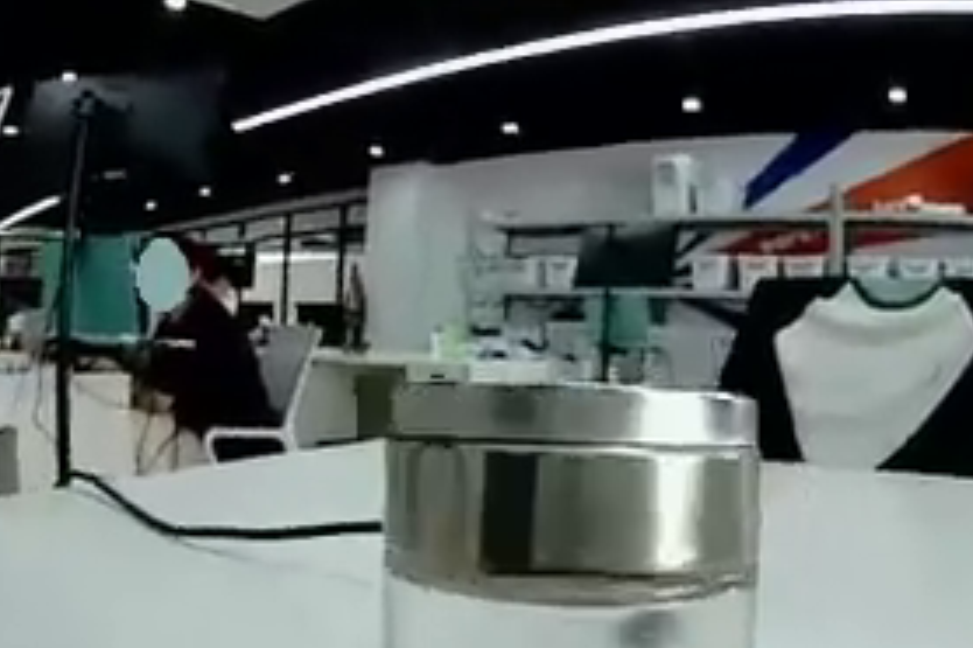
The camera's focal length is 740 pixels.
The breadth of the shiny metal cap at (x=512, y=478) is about 0.022 m.
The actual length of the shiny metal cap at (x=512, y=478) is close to 0.047 m.
